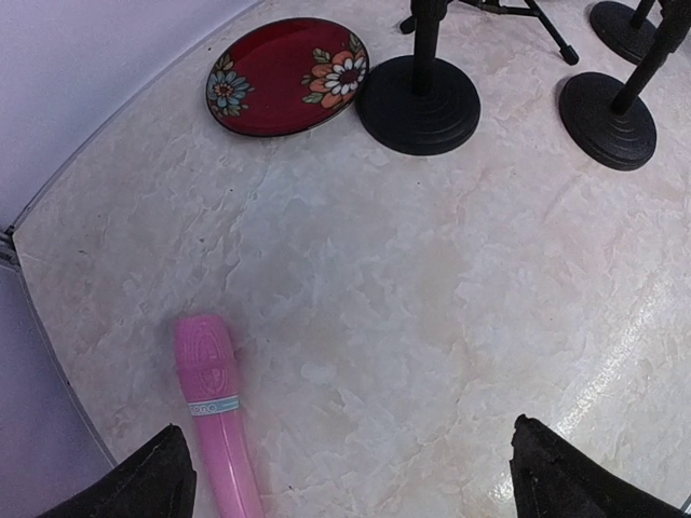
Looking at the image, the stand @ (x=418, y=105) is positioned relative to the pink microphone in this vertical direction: up.
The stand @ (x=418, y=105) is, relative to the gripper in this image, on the right.
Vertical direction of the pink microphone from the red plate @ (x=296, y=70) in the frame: down
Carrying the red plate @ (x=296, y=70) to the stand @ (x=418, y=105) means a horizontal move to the right in the frame.
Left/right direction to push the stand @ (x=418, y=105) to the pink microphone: left.
